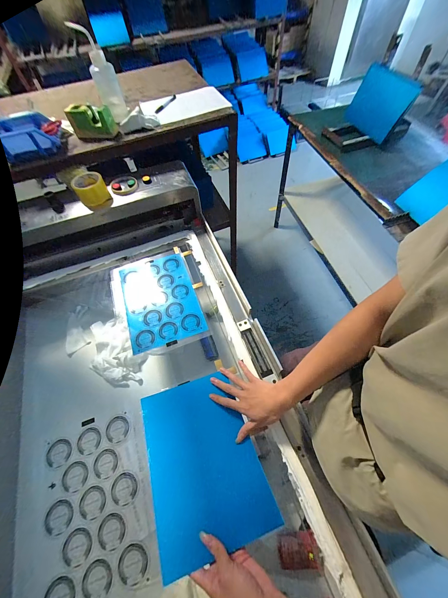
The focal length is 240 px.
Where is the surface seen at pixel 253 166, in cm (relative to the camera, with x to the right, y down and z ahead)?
(31.2, -142.6, 255.6)

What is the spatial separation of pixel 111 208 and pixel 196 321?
45.5 cm

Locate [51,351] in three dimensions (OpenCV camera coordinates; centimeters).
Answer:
(-59.4, 18.0, 81.8)

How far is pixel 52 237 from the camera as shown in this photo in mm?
752

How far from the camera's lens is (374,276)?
1325 mm

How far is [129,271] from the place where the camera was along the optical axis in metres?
0.769

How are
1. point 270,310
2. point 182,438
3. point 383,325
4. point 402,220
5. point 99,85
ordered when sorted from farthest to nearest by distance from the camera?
point 270,310
point 402,220
point 99,85
point 182,438
point 383,325

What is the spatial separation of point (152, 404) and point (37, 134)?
0.799 m

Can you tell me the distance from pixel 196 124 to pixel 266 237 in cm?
129.8

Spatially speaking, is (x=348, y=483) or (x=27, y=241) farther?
(x=27, y=241)

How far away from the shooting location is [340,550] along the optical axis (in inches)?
16.48

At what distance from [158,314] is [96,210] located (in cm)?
38.7

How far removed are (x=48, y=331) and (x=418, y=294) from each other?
105.1 cm

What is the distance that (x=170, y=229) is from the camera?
2.954ft

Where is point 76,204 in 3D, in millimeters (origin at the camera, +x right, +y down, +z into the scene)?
(-464, -298, 747)

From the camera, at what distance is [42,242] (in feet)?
2.462

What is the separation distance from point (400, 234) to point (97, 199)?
1.068 meters

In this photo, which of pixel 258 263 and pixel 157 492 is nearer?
pixel 157 492

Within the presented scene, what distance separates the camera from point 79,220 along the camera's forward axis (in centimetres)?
73.7

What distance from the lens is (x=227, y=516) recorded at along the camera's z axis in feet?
1.401

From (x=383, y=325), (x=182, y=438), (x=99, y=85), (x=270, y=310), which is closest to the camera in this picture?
(x=383, y=325)

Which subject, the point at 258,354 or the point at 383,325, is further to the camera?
the point at 258,354

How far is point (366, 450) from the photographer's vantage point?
374 millimetres
